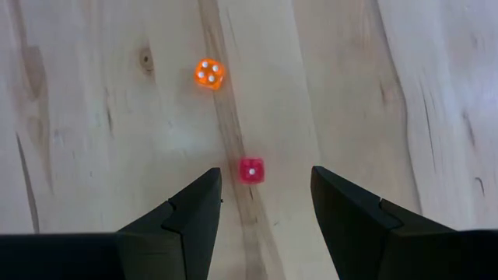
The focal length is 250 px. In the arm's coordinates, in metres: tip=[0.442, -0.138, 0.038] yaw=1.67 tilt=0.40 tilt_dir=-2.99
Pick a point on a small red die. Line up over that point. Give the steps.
Small red die: at (251, 168)
Spot straight below the gripper: (267, 172)
Offset right in the image ~ -0.009 m
Offset up in the image ~ 0.003 m
Image right, in the arm's axes = (cos(yaw), sin(yaw)) = (cos(1.67), sin(1.67)) = (-0.099, 0.995)
Image up, in the arm's axes = (-sin(yaw), cos(yaw)) = (-0.995, -0.099)
Move = offset right * image right + offset up * image up = -0.009 * (-0.099, 0.995) + 0.003 * (-0.995, -0.099) = (-0.002, -0.009) m
New position = tip + move = (0.442, -0.138) + (-0.002, -0.009) = (0.440, -0.147) m
Length of the move = sqrt((-0.002)**2 + (-0.009)**2) = 0.009 m
Lined up already (within 0.02 m)? 0.009 < 0.02, so yes
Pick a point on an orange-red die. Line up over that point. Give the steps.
Orange-red die: at (210, 69)
Spot straight below the gripper: (267, 172)
Offset right in the image ~ -0.031 m
Offset up in the image ~ 0.057 m
Image right, in the arm's axes = (cos(yaw), sin(yaw)) = (cos(1.67), sin(1.67)) = (-0.099, 0.995)
Image up, in the arm's axes = (-sin(yaw), cos(yaw)) = (-0.995, -0.099)
Move = offset right * image right + offset up * image up = -0.031 * (-0.099, 0.995) + 0.057 * (-0.995, -0.099) = (-0.054, -0.036) m
New position = tip + move = (0.442, -0.138) + (-0.054, -0.036) = (0.388, -0.174) m
Length of the move = sqrt((-0.054)**2 + (-0.036)**2) = 0.065 m
Lined up already (within 0.02 m)? 0.065 >= 0.02, so no
